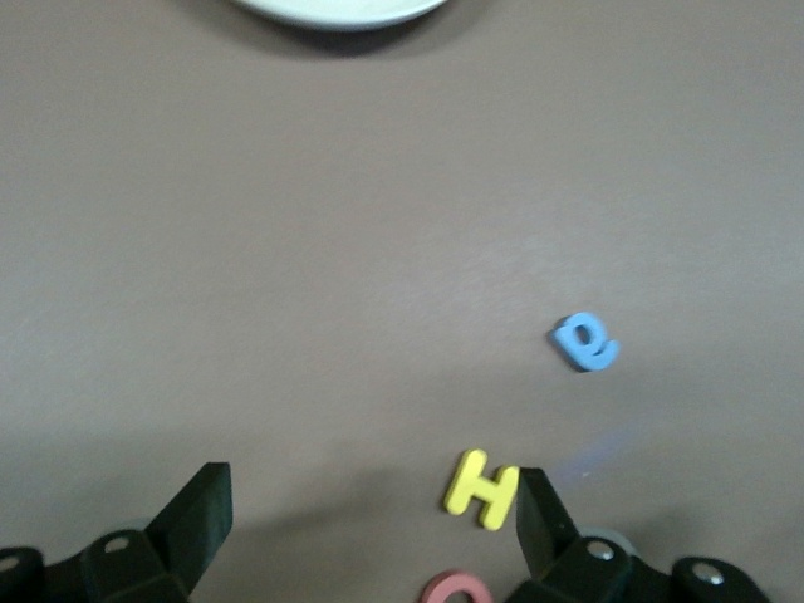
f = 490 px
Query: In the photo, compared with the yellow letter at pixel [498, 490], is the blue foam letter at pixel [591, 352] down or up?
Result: Up.
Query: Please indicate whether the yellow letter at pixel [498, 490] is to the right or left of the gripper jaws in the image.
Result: Right.
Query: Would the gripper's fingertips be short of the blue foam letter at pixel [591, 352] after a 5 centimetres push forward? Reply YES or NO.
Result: YES.
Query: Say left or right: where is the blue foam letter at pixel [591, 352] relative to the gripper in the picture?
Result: Right.
